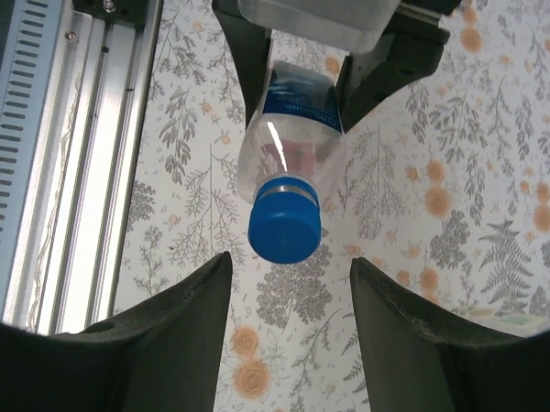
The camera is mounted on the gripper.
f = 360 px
### Plotting raw top-origin pixel (x, y) centers on a standard y-up chart, which point sits nearer the chart's top, the blue cap located at (x=284, y=224) or the bottle located at (x=291, y=157)? Answer in JSON.
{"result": "the blue cap"}

### After turning the picture upside down, would the bottle located at (x=291, y=157) end up nearer the top edge than the blue cap located at (x=284, y=224)? Answer in JSON.
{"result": "no"}

